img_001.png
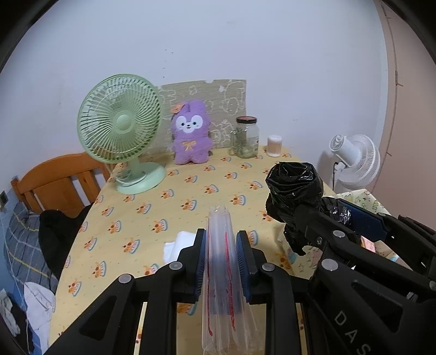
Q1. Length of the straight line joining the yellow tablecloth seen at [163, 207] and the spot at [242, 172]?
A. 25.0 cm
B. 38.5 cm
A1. A. 25.0 cm

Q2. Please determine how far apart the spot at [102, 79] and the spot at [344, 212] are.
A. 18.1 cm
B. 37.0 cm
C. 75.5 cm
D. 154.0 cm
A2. C. 75.5 cm

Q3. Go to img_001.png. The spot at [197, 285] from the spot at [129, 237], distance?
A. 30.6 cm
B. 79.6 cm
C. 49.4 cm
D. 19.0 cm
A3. A. 30.6 cm

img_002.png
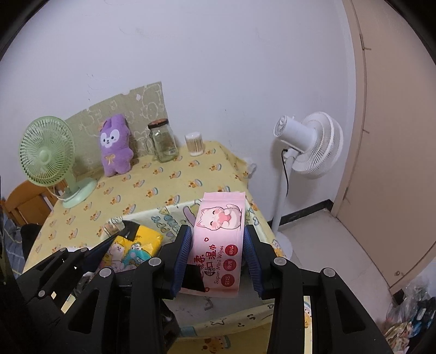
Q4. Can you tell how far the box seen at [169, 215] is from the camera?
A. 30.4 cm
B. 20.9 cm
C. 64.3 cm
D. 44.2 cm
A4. B. 20.9 cm

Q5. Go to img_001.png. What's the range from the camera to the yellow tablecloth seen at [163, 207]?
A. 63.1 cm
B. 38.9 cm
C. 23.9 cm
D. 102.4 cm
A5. B. 38.9 cm

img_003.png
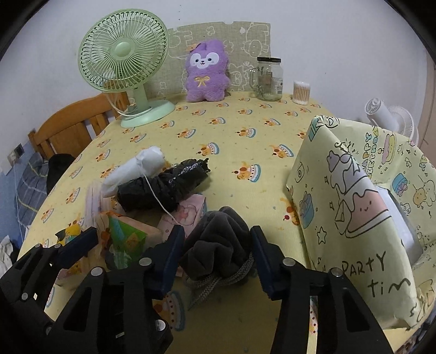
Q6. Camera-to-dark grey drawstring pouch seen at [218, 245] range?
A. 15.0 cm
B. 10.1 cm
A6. B. 10.1 cm

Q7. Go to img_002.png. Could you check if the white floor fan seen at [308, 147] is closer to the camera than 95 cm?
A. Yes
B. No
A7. A. Yes

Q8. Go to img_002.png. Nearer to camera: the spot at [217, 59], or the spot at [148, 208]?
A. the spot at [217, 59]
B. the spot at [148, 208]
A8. B. the spot at [148, 208]

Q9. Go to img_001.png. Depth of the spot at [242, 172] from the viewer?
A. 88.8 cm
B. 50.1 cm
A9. B. 50.1 cm

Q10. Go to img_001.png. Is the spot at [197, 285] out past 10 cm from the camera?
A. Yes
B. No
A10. B. No

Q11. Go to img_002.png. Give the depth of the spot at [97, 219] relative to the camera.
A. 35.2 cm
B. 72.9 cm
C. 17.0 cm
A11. A. 35.2 cm

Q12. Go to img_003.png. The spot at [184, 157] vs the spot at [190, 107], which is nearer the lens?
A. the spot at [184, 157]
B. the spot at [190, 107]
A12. A. the spot at [184, 157]

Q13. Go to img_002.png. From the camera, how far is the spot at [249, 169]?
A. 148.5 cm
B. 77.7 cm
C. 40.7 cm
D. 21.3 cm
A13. B. 77.7 cm

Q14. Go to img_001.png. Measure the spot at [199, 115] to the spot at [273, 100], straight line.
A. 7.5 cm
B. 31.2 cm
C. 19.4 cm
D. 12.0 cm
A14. B. 31.2 cm

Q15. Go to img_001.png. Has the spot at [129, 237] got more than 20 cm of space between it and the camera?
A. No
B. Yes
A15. B. Yes

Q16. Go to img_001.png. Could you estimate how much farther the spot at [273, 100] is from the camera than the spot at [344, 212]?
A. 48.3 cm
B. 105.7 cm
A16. A. 48.3 cm

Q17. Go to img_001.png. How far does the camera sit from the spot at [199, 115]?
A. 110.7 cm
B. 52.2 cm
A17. B. 52.2 cm

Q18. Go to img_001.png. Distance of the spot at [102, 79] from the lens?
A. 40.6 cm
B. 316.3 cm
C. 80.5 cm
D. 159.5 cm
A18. A. 40.6 cm

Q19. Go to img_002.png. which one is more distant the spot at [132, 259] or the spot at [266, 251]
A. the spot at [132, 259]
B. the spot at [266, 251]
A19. A. the spot at [132, 259]

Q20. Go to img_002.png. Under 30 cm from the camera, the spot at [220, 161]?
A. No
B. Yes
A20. A. No

